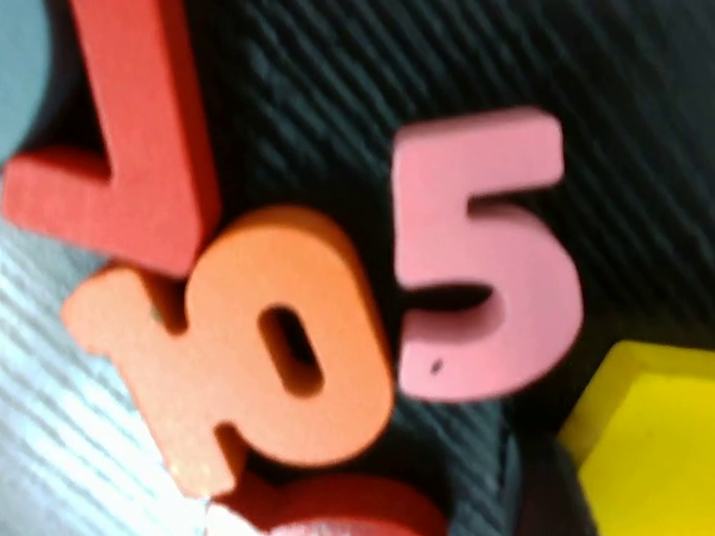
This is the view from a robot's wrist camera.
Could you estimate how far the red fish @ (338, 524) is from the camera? About 11.0 cm
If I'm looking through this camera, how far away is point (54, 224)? About 9.7 cm
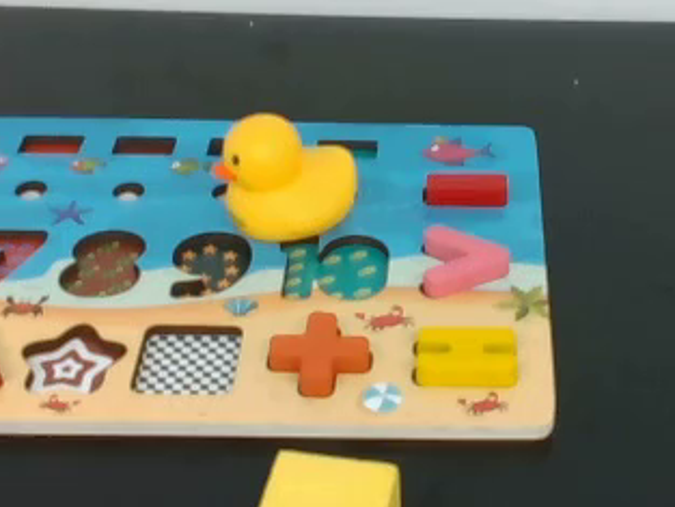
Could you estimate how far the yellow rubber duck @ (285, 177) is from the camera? About 41.8 cm
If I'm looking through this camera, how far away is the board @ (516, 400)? About 37.3 cm
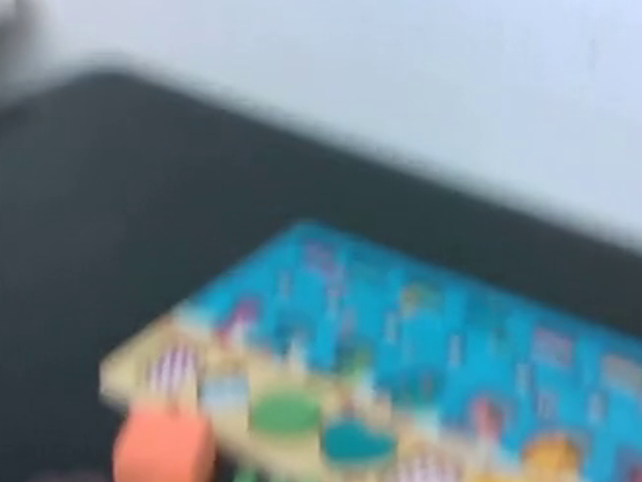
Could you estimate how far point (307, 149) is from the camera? About 69.2 cm
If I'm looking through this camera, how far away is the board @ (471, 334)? About 54.5 cm
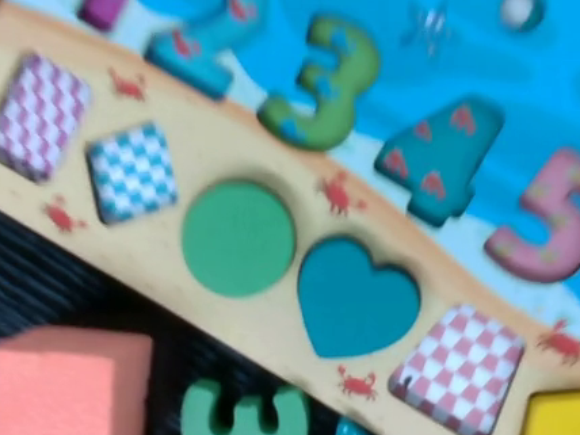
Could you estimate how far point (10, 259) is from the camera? About 26.1 cm
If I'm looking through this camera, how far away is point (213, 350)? About 26.2 cm
